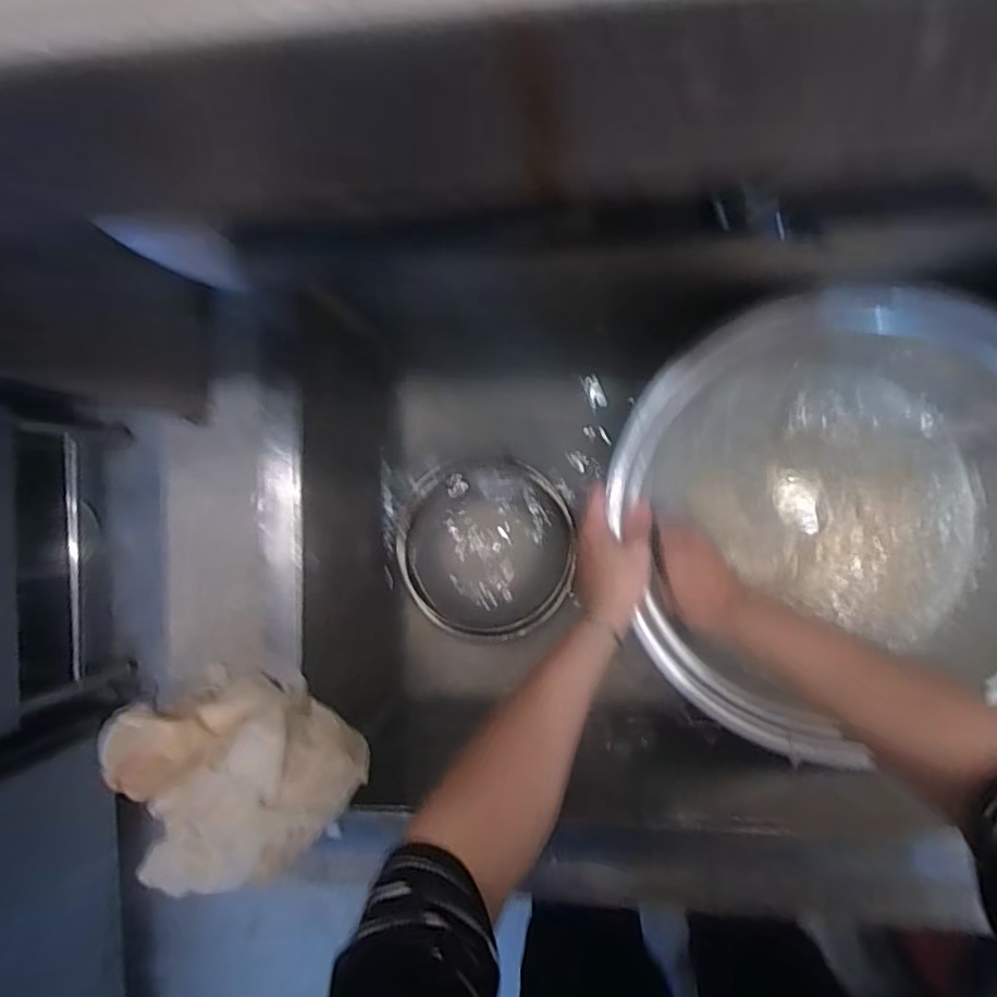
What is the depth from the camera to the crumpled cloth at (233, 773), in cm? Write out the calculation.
Edges: (98, 761), (370, 761)
Physical size across the line of sight ≈ 20.3 cm
Apparent size = 370 − 98 = 272 px
Focal length ≈ 610 px
Depth = focal length × physical size / apparent size = 610 × 20.3 / 272 = 45.5 cm
